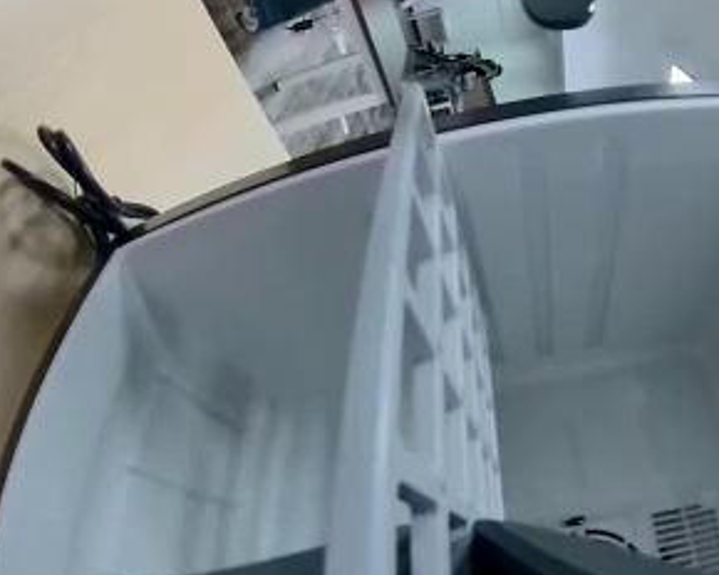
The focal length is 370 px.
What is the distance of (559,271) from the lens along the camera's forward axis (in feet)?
0.646

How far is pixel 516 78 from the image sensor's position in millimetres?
4217

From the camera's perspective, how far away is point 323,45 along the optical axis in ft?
9.475

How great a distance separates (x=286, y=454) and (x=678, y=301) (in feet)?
1.053

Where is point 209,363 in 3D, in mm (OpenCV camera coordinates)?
(-109, 52, 270)

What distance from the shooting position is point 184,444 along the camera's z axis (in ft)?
0.778

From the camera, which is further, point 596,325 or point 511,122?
point 596,325

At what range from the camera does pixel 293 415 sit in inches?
12.36

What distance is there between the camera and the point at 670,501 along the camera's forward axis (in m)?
0.167

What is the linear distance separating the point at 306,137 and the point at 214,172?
233.9 centimetres

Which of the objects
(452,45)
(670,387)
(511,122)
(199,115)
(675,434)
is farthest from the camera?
(452,45)

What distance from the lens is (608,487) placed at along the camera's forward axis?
0.195 m

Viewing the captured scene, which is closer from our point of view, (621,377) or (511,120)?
(511,120)

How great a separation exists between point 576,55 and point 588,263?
4.477 metres

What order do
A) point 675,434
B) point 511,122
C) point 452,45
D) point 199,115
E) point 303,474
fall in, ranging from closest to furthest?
point 511,122 → point 675,434 → point 303,474 → point 199,115 → point 452,45

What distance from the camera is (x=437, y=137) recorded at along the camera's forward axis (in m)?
0.162

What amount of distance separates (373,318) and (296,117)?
162.3 cm

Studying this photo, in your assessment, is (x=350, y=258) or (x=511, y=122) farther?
(x=350, y=258)

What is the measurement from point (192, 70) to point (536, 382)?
0.490m

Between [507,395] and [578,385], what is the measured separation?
0.194 ft

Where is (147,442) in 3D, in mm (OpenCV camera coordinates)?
(-134, 89, 216)

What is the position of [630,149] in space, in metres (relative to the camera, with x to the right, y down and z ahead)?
(0.119, -0.068, 0.138)

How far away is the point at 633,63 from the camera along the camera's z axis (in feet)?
10.128
